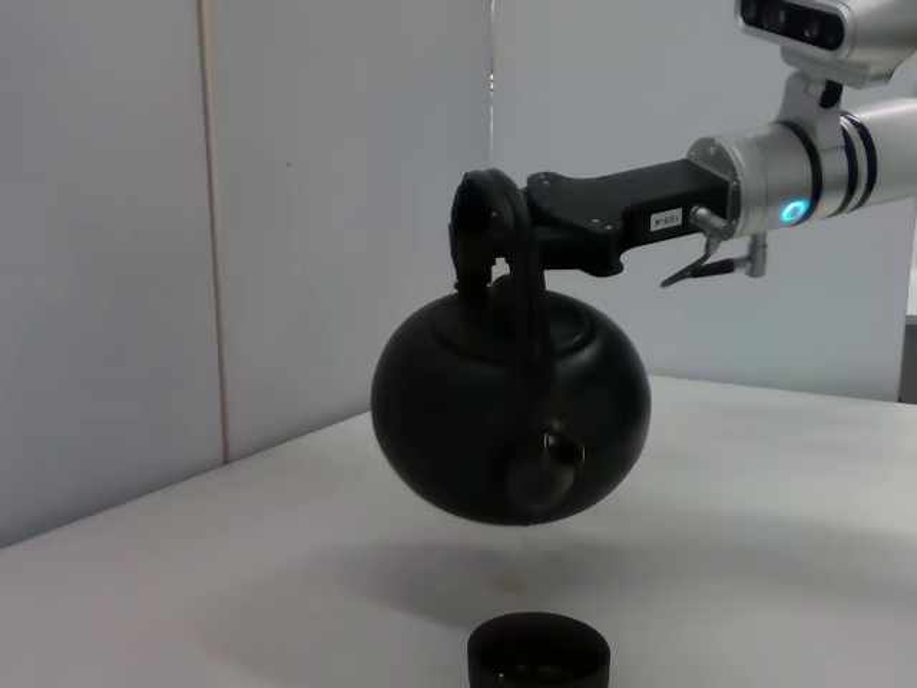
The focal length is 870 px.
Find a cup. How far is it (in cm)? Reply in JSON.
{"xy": [539, 662], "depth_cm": 33.7}
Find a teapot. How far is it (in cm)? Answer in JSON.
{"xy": [509, 410], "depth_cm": 34.9}
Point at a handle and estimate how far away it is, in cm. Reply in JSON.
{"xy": [527, 267], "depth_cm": 34.2}
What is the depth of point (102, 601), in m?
0.416
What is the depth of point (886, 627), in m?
0.381
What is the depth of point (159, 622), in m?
0.395
